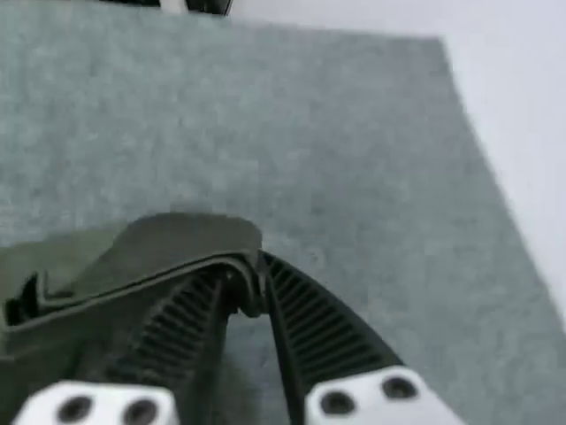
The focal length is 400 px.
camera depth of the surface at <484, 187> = 15.6 in
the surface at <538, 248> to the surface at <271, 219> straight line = 9.4 in
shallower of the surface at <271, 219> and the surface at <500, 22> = The surface at <271, 219>
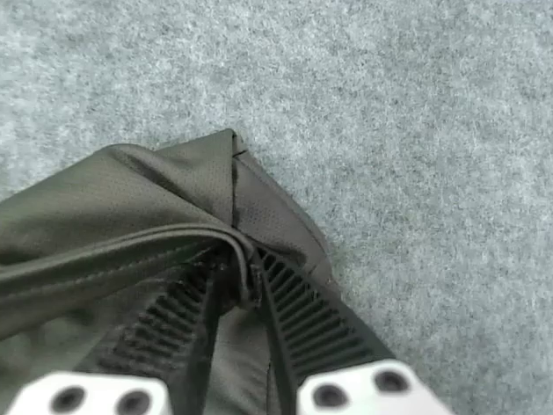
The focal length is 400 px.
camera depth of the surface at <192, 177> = 5.6 in
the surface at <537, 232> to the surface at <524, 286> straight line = 1.0 in
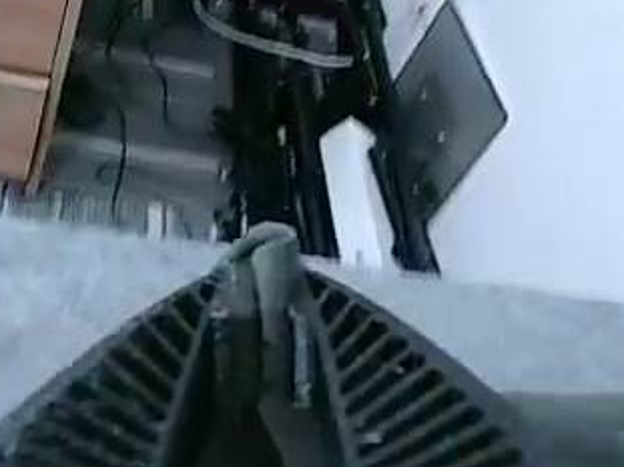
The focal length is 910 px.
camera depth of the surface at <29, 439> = 3.7 in
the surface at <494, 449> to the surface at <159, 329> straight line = 1.7 in
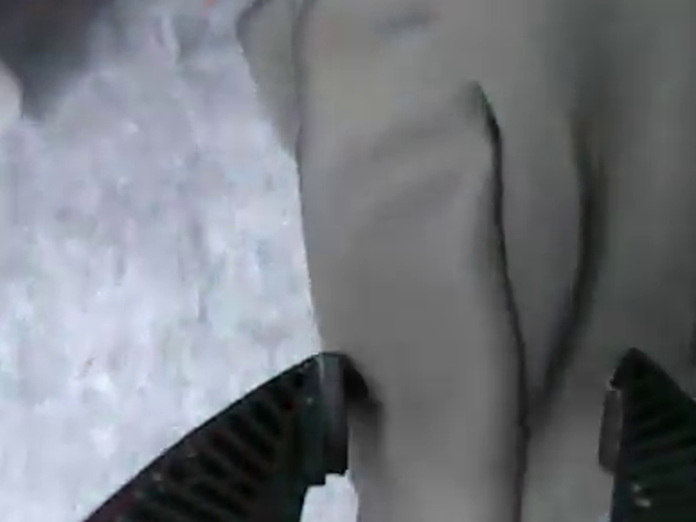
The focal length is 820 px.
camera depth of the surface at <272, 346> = 6.6 in
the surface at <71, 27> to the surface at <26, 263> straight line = 1.9 in
